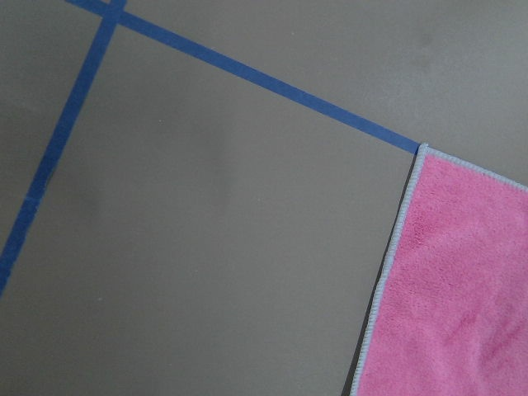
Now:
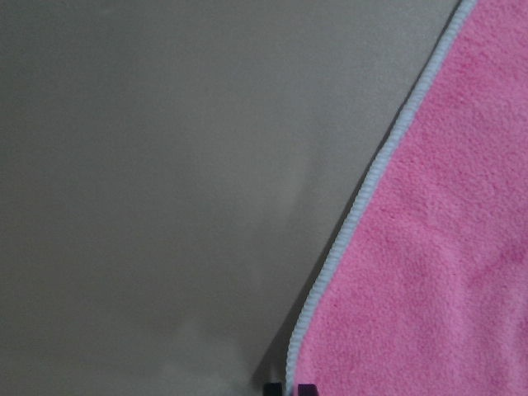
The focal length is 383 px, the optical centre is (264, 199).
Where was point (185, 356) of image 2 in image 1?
out of view
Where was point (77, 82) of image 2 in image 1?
[217, 305]
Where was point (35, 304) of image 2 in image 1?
out of view
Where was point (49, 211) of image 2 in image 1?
[210, 378]
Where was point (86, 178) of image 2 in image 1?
[227, 356]
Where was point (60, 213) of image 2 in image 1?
[216, 377]
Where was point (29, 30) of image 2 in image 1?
[190, 282]
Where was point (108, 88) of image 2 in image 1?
[234, 305]
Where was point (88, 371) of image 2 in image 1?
out of view
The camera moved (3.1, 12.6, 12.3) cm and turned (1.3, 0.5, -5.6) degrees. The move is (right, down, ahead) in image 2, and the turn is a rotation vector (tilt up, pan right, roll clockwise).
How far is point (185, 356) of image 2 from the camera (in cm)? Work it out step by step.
Match in image 1: out of view, so can't triangulate
Estimated depth ≈ 16.1 cm
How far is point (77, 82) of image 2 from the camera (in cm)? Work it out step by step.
Match in image 1: (217, 305)
Lens distortion: small
With the camera's turn undone = (217, 305) rotated by (-1.3, -0.5, 5.6) degrees = (203, 309)
Disparity in y = 309 − 82 = 227 px
Pixels from centre = 309 − 199 = 110 px
Depth = (focal length × move down − pixels from centre × move ahead) ÷ disparity = (383 × 12.6 − 110 × 12.3) ÷ 227 = (4825.8 − 1353) ÷ 227 = 3472.8 ÷ 227 = 15.3 cm
